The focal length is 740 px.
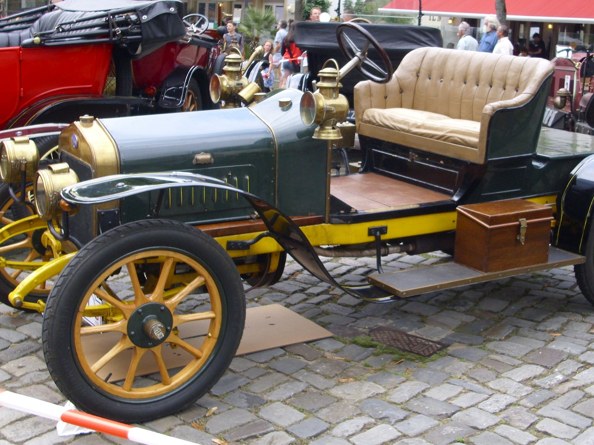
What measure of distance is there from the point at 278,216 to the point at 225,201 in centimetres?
30

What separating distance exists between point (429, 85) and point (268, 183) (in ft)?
5.55

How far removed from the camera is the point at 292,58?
12435mm

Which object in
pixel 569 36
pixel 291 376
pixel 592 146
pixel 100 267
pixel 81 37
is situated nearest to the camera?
pixel 100 267

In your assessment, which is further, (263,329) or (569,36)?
(569,36)

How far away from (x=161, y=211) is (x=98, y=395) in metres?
0.88

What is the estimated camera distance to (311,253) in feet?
11.0

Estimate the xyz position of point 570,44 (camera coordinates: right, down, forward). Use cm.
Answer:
(504, -329, 1344)

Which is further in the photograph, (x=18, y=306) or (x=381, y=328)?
(x=381, y=328)

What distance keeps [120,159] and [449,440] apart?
1.78m

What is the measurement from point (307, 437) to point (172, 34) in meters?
4.37

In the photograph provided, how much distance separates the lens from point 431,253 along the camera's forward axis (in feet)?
17.8

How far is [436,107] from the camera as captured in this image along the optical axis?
4.66m

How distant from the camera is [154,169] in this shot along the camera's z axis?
3241 mm

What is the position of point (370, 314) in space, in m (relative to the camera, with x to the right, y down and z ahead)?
(0.42, 0.52, 4.19)

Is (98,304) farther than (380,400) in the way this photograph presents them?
Yes

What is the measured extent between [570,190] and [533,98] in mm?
586

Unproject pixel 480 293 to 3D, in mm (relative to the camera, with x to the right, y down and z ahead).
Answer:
(1138, 440, 4535)

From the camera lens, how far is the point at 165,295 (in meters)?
3.20

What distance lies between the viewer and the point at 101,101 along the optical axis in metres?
5.94

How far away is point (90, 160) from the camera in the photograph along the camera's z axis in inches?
125

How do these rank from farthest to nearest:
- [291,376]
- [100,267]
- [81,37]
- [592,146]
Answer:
[81,37] > [592,146] > [291,376] > [100,267]

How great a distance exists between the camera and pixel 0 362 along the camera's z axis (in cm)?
354
